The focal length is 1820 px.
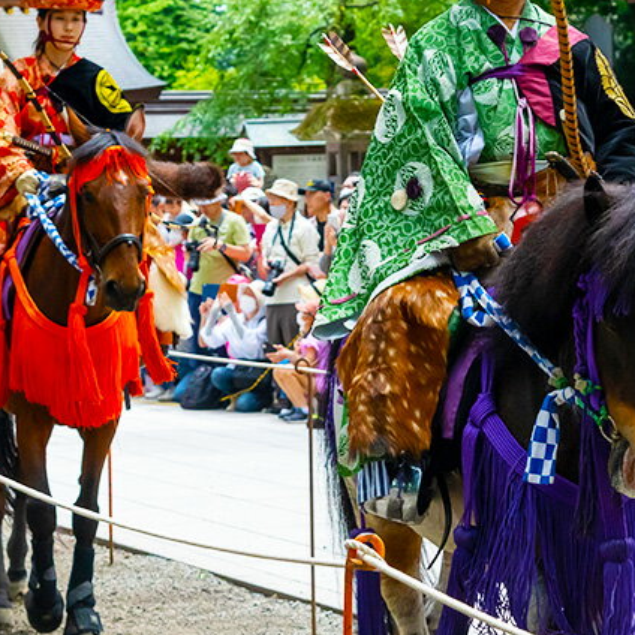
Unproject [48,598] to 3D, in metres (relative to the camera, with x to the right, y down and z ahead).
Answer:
(-1.11, 1.16, 7.48)

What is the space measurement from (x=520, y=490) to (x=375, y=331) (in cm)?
63

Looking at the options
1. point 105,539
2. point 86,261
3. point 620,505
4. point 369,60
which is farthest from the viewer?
point 369,60

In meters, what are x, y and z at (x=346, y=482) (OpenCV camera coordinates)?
(0.09, 0.49, 5.38)

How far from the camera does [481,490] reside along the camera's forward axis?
4.59 metres

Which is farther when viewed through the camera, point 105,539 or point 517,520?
point 105,539

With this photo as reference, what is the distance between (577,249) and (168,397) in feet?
42.6

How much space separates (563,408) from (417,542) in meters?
0.97

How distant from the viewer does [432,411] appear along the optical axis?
4.76 metres

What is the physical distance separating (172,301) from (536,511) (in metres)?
3.91

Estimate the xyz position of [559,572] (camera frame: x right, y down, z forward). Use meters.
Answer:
(0.58, 0.62, 4.44)

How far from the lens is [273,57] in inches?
851

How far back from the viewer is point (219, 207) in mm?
16390

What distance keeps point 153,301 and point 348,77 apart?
13001mm

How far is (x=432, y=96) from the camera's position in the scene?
16.2ft

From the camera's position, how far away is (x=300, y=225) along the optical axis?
14.6m

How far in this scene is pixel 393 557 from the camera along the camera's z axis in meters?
5.20

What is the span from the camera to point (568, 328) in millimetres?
4422

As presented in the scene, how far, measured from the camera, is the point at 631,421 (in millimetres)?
4086

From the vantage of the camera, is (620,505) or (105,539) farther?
(105,539)

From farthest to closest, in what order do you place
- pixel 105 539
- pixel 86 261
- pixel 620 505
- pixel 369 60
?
pixel 369 60, pixel 105 539, pixel 86 261, pixel 620 505

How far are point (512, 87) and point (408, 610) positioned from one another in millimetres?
1511

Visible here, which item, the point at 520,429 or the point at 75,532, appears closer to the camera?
the point at 520,429
